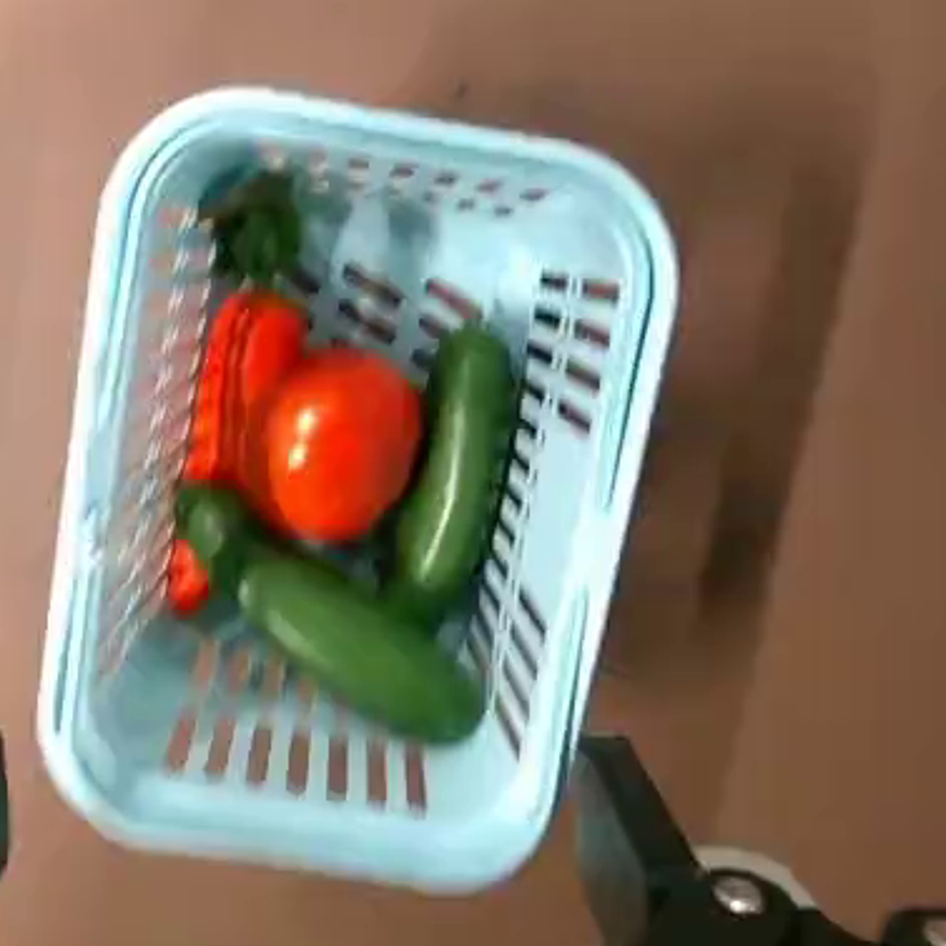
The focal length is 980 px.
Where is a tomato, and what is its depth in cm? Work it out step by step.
Position in the image: (342, 442)
Edge pixels: (305, 541), (368, 351)
Apparent size = √((368 - 305)² + (541 - 351)²) = 200 px
Physical size ≈ 9.1 cm
Distance from the camera = focal length · physical size / apparent size = 980 · 9.1 / 200 = 44.6 cm
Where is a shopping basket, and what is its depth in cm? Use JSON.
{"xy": [131, 337], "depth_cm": 34.5}
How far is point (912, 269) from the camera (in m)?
0.483
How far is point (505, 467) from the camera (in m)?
0.465
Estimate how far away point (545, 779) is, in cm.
36.0
